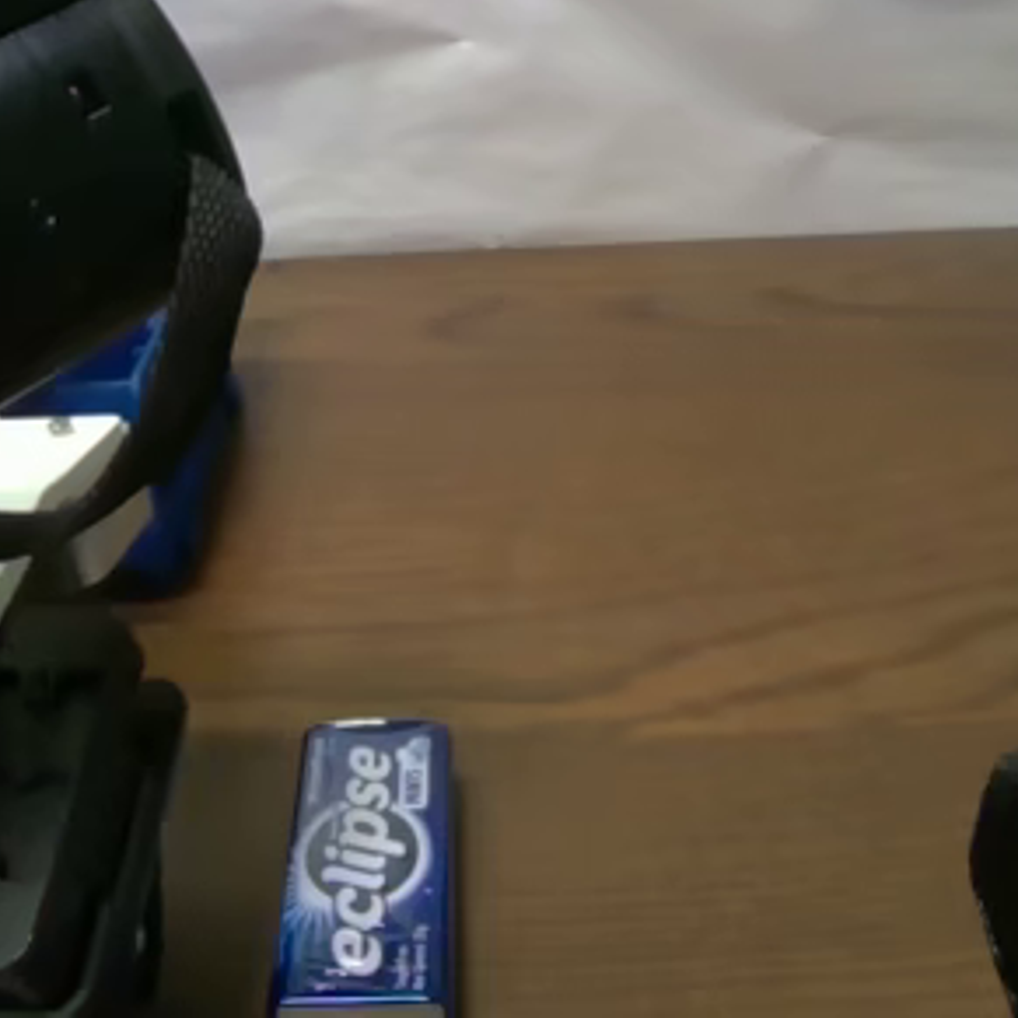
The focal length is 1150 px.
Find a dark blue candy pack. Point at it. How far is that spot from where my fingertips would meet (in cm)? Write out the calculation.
Where the fingertips would meet: at (445, 751), depth ≈ 9.9 cm
Dark blue candy pack: at (365, 932), depth ≈ 24.2 cm
Ahead = object depth − fingertip depth = 24.2 − 9.9 = 14.3 cm
Right of the fingertips ≈ -1.6 cm
Down from the fingertips ≈ 8.3 cm
Straight-line distance = √(ahead² + right² + down²) = √(14.3² + (-1.6)² + 8.3²) = 16.6 cm
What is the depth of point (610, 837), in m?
0.291
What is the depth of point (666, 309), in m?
0.546
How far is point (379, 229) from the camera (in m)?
0.599
